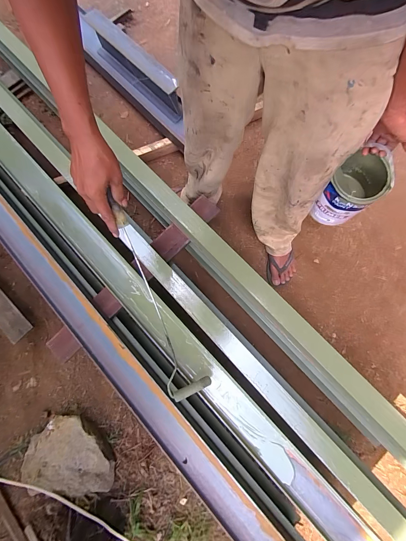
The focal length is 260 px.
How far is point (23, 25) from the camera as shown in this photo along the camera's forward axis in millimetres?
341

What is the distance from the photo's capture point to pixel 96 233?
0.894m

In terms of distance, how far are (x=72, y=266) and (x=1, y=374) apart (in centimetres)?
59.3

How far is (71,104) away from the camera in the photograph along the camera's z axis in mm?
392

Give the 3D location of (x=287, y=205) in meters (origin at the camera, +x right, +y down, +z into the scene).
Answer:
(0.229, -0.176, 0.703)

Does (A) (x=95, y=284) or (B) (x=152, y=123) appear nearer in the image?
(A) (x=95, y=284)

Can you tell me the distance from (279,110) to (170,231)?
1.596ft

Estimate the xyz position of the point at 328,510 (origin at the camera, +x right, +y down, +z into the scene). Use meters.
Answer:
(0.321, 0.612, 0.664)

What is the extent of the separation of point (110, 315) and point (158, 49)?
1.533 m

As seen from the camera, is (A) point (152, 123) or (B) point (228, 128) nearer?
(B) point (228, 128)

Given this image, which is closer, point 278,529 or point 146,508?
point 278,529

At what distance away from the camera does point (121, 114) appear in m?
1.315

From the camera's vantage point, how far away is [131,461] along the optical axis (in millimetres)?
947

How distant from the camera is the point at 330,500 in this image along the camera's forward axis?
670 mm

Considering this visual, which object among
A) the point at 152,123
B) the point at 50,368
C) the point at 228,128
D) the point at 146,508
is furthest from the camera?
the point at 152,123

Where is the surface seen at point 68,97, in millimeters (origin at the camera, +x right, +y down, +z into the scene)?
(-200, -257, 386)

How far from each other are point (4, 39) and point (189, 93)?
120.6 cm

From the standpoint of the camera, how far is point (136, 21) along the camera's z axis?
147.2 centimetres

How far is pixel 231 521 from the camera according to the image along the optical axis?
670 millimetres

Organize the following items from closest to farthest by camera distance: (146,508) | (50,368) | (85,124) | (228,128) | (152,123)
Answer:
(85,124), (228,128), (146,508), (50,368), (152,123)

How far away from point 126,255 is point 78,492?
808mm

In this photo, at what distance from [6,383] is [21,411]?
0.128 metres

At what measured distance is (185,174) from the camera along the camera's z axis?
1.205 metres
